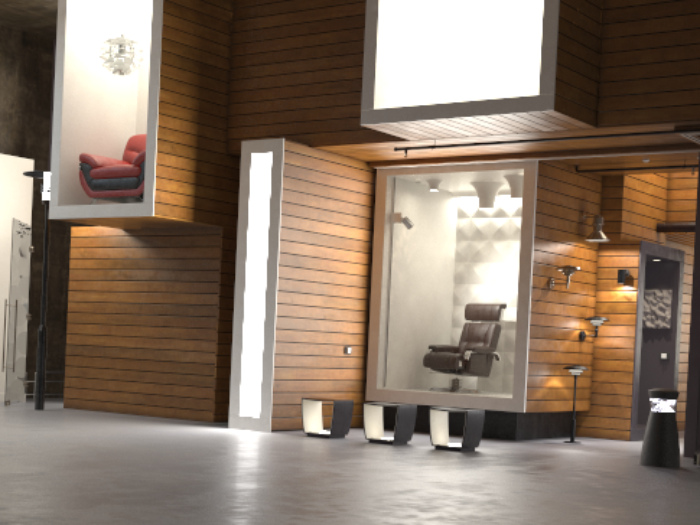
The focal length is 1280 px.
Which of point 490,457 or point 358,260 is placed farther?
point 358,260

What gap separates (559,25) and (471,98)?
2.43 meters

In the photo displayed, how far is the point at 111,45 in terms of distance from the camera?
14.2 metres

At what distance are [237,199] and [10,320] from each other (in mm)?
3310

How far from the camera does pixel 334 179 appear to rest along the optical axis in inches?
562

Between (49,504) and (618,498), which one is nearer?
(49,504)

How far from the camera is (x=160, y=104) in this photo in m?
13.7

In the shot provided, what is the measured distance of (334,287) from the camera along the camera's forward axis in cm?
1427

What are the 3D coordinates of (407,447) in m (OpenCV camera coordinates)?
(0.55, 1.77, 12.12)

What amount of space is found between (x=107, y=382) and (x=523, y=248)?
5275 mm

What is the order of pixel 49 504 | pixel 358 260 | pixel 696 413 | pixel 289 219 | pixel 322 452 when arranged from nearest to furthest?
pixel 49 504 → pixel 322 452 → pixel 696 413 → pixel 289 219 → pixel 358 260

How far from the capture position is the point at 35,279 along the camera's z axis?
703 inches

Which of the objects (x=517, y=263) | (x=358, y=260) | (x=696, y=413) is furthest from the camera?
(x=517, y=263)

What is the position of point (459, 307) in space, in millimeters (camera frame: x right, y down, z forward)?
(1366, 576, 16073)

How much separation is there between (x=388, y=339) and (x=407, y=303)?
0.58 m

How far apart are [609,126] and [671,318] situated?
4.62 m

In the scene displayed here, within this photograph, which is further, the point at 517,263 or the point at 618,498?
the point at 517,263

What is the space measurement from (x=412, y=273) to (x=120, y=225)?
348 cm

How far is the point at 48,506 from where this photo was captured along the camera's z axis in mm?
6697

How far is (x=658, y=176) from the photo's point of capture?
15969mm

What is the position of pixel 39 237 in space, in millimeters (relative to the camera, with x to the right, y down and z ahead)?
(-4378, -357, 17923)

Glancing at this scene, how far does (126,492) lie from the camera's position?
7.51 meters

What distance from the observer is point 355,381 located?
14.6 m
